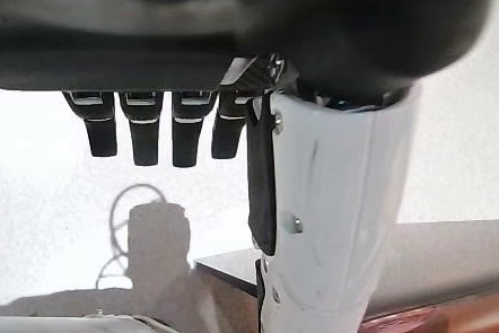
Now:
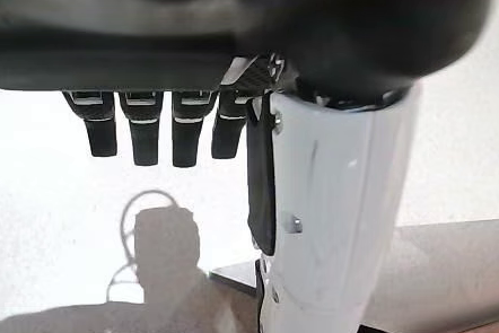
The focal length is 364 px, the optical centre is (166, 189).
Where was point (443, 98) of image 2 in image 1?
[421, 105]
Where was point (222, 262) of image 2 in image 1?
[206, 252]
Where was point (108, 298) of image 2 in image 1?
[98, 283]
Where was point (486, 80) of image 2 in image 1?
[463, 89]
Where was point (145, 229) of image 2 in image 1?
[137, 223]
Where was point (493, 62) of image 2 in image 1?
[471, 72]
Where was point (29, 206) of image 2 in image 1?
[24, 193]
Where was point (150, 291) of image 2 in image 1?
[137, 278]
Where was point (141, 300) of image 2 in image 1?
[128, 286]
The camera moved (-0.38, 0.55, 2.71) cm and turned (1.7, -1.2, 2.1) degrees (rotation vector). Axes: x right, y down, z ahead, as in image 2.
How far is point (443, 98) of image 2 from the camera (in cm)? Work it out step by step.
In image 1: (421, 105)
Lens distortion: small
With the camera's turn undone = (421, 105) rotated by (-1.7, 1.2, -2.1) degrees = (428, 106)
Parallax in x = 428 - 443 = -15 px
Pixels from centre = 428 - 166 = 262 px
Depth = (focal length * move right - pixels from centre * move ahead) / parallax = (364 * (-0.38) - 262 * 2.71) / (-15) = (-138.32 - 710.02) / (-15) = -848.34 / (-15) = 56.6 cm
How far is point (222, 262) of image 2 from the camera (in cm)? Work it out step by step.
In image 1: (206, 252)
Lens distortion: small
With the camera's turn undone = (206, 252) rotated by (-1.7, 1.2, -2.1) degrees = (216, 262)
Parallax in x = 216 - 222 = -6 px, too small to triangulate
Depth by eye ~ 49.0 cm
